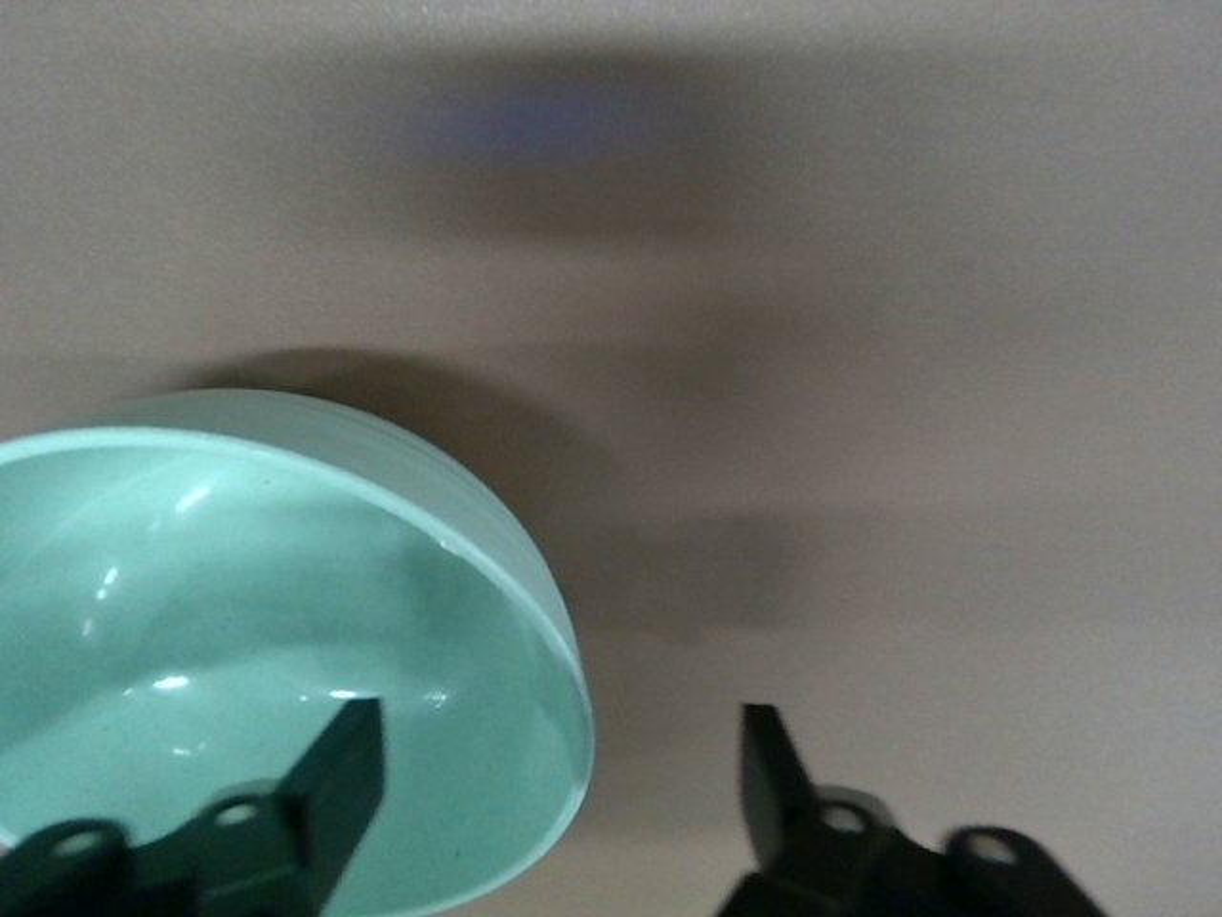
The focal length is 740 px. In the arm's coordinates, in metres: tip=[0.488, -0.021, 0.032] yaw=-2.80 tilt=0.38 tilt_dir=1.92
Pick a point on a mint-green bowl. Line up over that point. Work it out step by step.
Mint-green bowl: pixel (231, 564)
Going straight down, the gripper lands at: (567, 730)
Error right in the image ≈ -0.082 m
Error up in the image ≈ 0.023 m
Image right, in the arm's axes = (cos(yaw), sin(yaw)) = (cos(-2.80), sin(-2.80)) = (-0.942, -0.335)
Image up, in the arm's axes = (-sin(yaw), cos(yaw)) = (0.335, -0.942)
Move = error right · image right + error up · image up = -0.082 · (-0.942, -0.335) + 0.023 · (0.335, -0.942) = (0.085, 0.006) m
Goal = tip + move = (0.488, -0.021) + (0.085, 0.006) = (0.573, -0.015) m
Distance to move = √(0.085² + 0.006²) = 0.085 m
Lined up already (within 0.02 m)? 0.085 ≥ 0.02, so no
